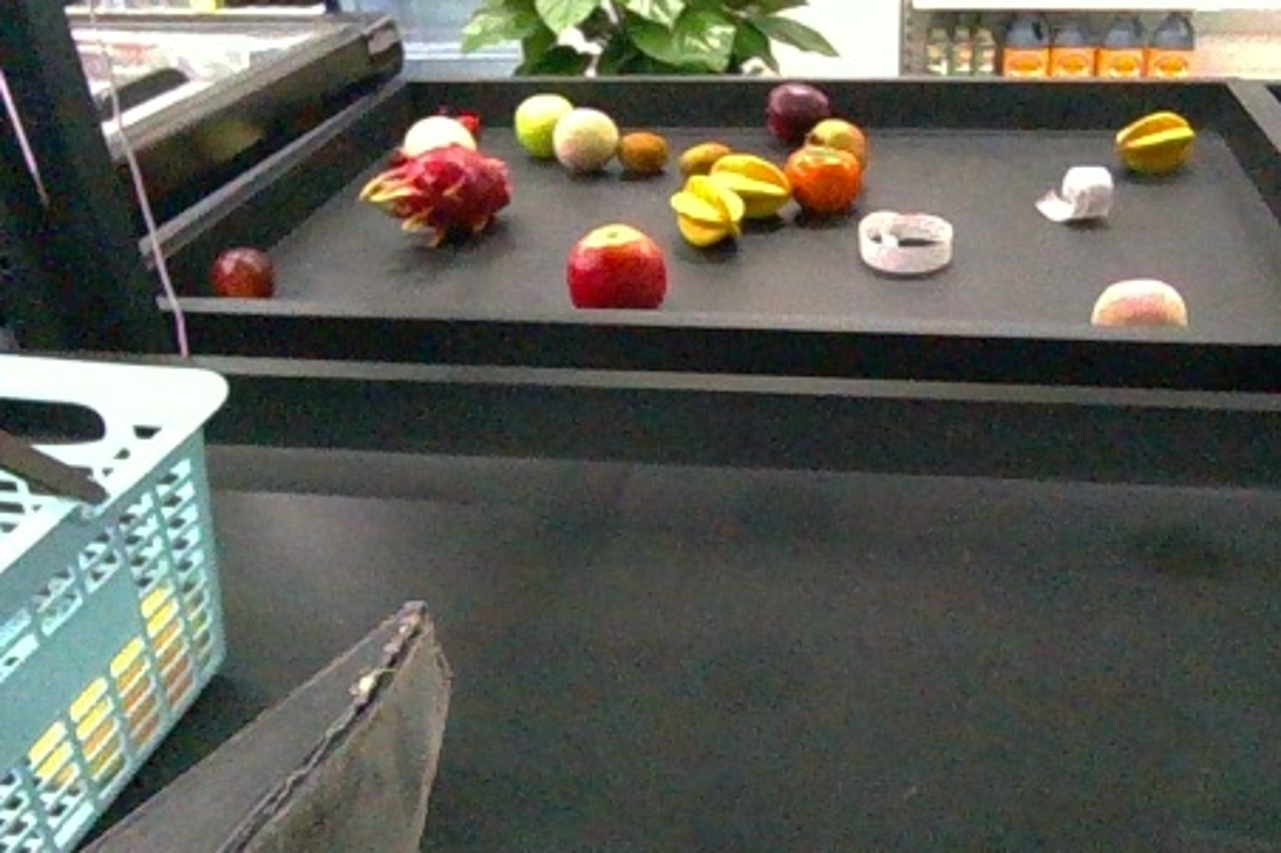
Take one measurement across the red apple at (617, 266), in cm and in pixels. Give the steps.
Real span ≈ 9.1 cm
Edge pixels: (568, 266), (664, 266)
Span in pixels = 664 − 568 = 96 px
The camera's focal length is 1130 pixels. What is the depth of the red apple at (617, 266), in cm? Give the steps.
Depth = focal length × real span ÷ span in pixels = 1130 × 9.1 ÷ 96 = 107.1 cm
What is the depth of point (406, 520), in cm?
82.5
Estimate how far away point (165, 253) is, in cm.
107.8
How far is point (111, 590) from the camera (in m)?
0.563
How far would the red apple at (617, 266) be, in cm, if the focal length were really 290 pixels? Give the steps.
Depth = focal length × real span ÷ span in pixels = 290 × 9.1 ÷ 96 = 27.5 cm
